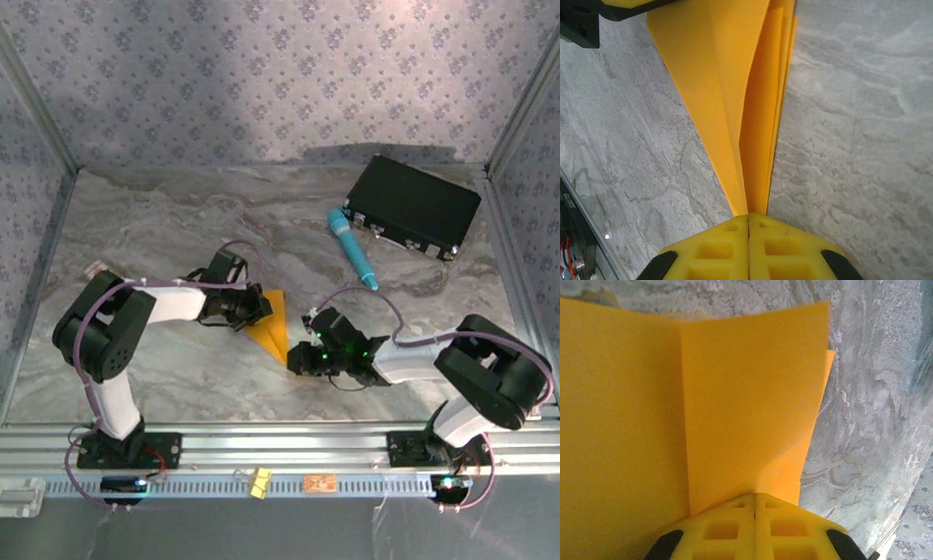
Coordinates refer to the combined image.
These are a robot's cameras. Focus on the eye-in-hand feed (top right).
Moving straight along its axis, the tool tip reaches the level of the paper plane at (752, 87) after 1.9 cm.
